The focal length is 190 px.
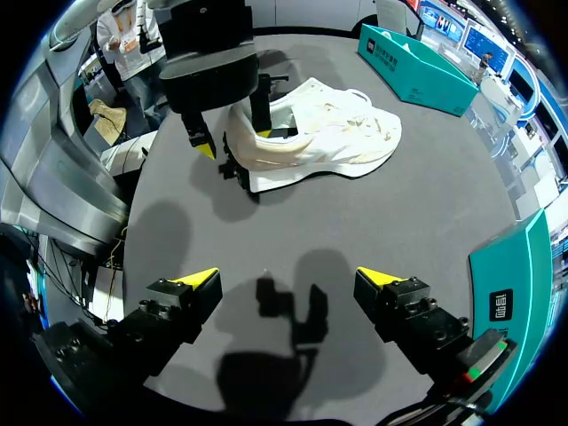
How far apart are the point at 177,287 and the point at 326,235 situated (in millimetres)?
201

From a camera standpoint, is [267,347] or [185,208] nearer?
[267,347]

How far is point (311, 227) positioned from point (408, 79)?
44.7 cm

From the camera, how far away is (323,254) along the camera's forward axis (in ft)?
0.77

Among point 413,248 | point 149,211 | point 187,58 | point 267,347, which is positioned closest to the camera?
point 187,58

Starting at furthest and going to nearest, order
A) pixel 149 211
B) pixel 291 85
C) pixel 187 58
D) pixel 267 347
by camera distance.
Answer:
1. pixel 291 85
2. pixel 149 211
3. pixel 267 347
4. pixel 187 58

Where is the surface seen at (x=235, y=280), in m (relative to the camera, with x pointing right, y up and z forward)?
(-0.067, -0.097, 0.220)

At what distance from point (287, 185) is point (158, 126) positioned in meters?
1.33

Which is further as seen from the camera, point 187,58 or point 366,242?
point 366,242

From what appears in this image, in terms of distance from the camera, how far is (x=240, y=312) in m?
0.20

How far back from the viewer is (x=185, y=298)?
67mm

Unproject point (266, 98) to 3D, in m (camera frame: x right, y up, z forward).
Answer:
(-0.024, 0.120, 0.188)

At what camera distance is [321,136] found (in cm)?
21.9

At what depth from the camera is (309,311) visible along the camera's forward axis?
203mm

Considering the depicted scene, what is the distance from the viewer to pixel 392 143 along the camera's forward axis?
0.26 meters

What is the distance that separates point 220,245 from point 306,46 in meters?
0.75

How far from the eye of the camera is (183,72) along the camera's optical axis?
82 mm

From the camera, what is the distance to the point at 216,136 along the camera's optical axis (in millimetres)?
323

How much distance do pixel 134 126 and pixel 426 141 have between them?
199.9 centimetres

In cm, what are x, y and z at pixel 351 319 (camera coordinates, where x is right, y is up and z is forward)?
(8.1, -14.6, 19.5)

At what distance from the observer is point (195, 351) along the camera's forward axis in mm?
174

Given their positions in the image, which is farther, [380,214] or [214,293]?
[380,214]
